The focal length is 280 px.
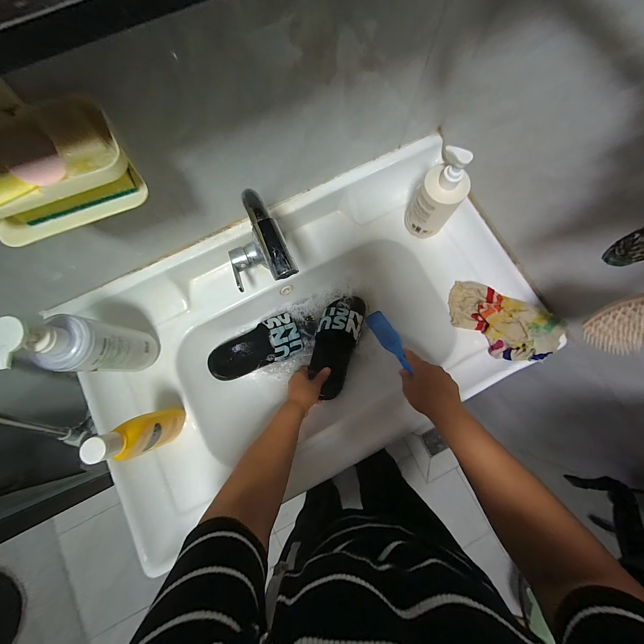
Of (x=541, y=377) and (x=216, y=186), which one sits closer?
(x=216, y=186)

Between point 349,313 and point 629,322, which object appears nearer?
point 629,322

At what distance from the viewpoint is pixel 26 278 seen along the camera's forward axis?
1.379ft

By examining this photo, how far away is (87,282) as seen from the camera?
0.482m

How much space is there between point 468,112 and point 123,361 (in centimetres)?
71.9

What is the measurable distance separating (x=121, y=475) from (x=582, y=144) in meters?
0.856

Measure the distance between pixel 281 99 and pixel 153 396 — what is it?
548 millimetres

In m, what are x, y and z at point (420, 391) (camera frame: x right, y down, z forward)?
(0.149, 0.106, 0.419)

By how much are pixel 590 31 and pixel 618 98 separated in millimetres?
82

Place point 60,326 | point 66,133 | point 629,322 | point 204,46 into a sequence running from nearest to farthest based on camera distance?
1. point 66,133
2. point 204,46
3. point 629,322
4. point 60,326

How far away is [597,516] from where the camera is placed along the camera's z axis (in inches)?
27.15

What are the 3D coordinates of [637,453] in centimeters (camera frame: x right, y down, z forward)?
(56.3, 23.5, 49.5)

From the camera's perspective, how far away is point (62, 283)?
17.92 inches

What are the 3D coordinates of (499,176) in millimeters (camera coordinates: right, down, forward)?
(319, -260, 498)

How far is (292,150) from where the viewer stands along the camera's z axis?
1.405 ft

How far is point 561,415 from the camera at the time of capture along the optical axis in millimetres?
631

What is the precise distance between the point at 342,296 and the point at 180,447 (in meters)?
0.458

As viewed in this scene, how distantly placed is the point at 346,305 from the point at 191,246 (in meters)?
0.353

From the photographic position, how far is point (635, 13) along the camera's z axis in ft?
0.917

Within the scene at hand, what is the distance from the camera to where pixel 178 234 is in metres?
0.479

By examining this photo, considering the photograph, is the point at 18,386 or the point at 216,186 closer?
the point at 216,186

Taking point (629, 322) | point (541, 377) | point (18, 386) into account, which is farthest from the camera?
point (18, 386)

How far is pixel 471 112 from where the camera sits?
0.477 m
